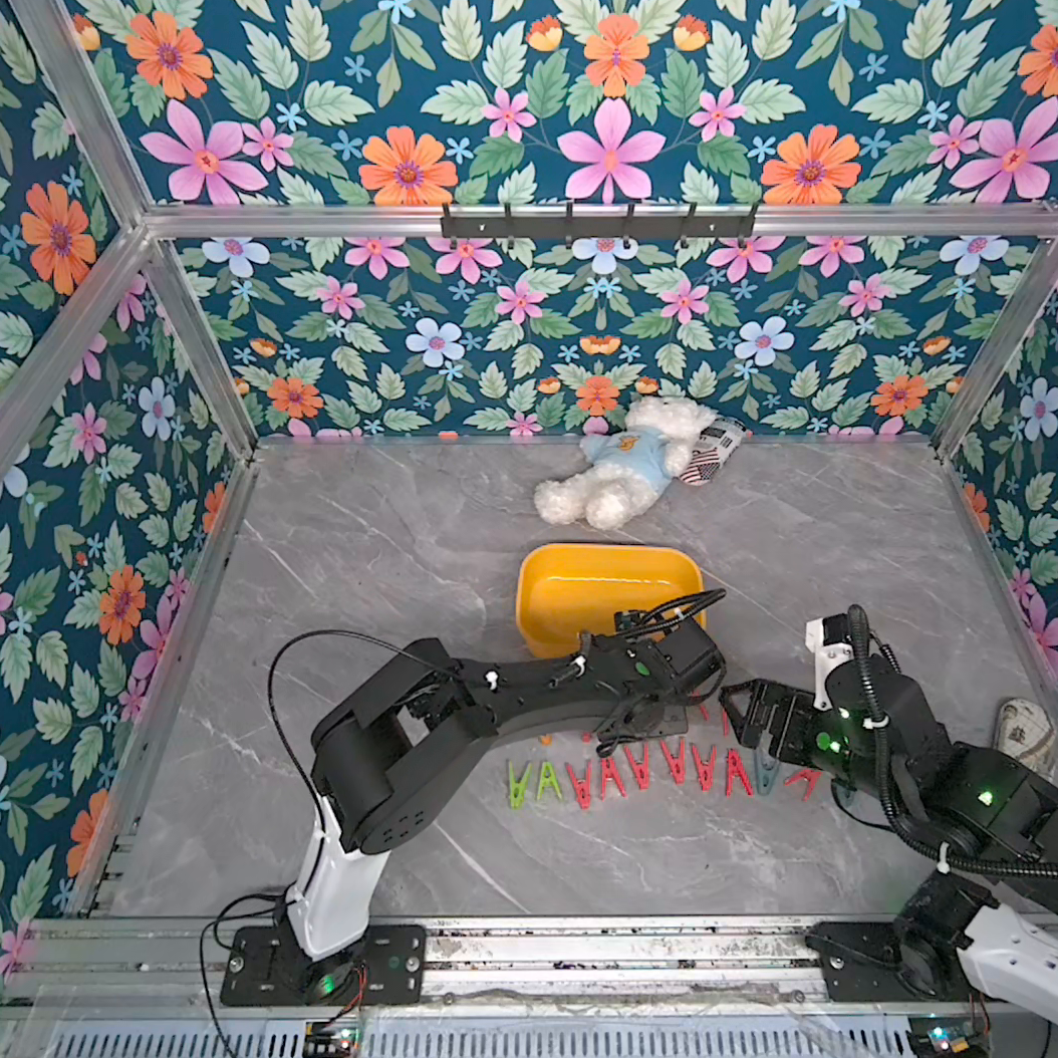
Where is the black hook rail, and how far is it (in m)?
(506, 225), 0.937 m
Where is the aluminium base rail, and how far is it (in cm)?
(541, 962), 76.5 cm
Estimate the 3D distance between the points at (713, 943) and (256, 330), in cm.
100.6
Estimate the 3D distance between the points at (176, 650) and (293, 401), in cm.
42.6
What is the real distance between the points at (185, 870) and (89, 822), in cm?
16.2
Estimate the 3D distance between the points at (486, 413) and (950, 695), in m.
0.790
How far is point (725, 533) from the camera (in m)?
1.118
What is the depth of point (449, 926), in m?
0.782
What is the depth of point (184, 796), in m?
0.870
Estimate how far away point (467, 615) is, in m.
1.021
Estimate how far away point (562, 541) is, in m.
1.070
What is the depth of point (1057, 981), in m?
0.576
